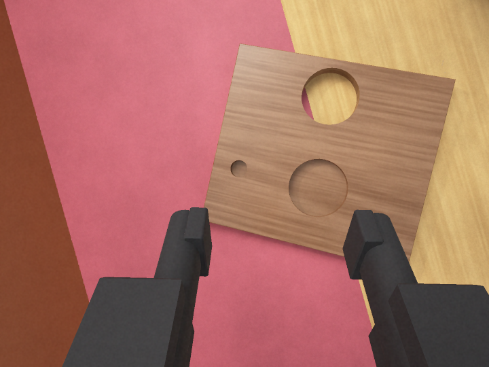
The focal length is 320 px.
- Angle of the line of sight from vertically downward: 9°
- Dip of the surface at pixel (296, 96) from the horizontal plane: 0°
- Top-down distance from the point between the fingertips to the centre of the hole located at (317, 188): 2.5 cm
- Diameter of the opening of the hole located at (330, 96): 3.8 cm
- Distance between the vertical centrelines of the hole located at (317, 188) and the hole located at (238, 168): 5.6 cm
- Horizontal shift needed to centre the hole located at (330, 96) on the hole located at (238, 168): 7.9 cm
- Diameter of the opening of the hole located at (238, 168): 1.2 cm
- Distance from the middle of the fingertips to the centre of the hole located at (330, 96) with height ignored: 8.0 cm
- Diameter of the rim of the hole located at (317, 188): 4.0 cm
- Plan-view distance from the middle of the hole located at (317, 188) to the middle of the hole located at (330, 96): 6.3 cm
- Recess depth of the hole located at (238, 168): 0.5 cm
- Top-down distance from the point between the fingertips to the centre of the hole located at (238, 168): 4.2 cm
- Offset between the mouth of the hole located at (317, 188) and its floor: 0.6 cm
